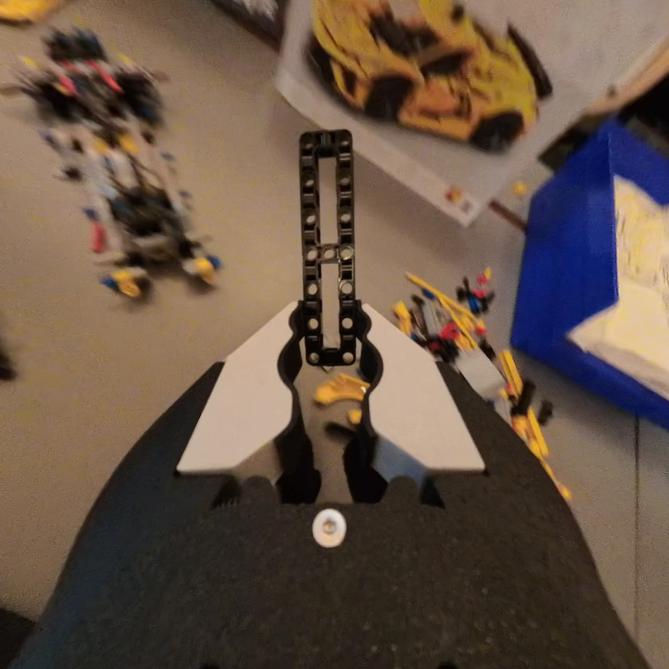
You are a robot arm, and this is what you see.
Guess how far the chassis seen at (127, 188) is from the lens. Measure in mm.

It's roughly 179 millimetres from the lens.

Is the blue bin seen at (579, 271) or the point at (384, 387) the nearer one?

Pretty sure it's the point at (384, 387).

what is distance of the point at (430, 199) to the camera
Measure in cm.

That's 33.5 centimetres.

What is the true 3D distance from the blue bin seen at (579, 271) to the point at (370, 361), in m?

Just about 0.266 metres.

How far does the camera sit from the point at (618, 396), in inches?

I'd say 10.7 inches.

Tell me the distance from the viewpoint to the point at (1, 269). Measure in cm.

About 18.2 centimetres.

